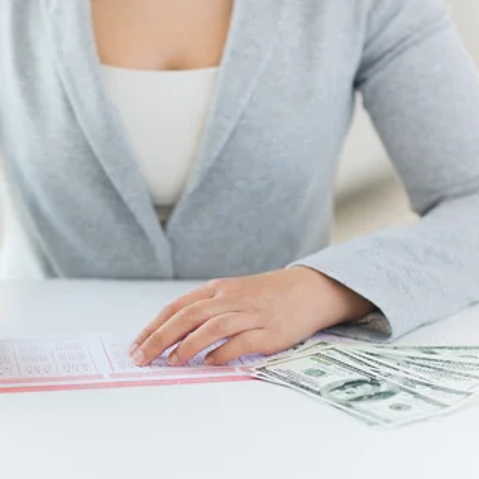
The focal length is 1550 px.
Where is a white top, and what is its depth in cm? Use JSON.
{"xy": [162, 123], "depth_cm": 145.6}
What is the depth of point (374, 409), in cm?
107.1
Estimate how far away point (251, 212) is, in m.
1.499
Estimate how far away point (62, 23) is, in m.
1.428
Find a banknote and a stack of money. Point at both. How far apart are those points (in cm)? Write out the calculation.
Banknote: at (353, 388), depth ≈ 111.2 cm
Stack of money: at (388, 379), depth ≈ 112.8 cm
Gap in the image plane ≈ 2.8 cm
Depth gap = 112.8 - 111.2 = 1.6 cm
Straight-line distance = √(gap in the image plane² + depth gap²) = √(2.8² + 1.6²) = 3.2 cm
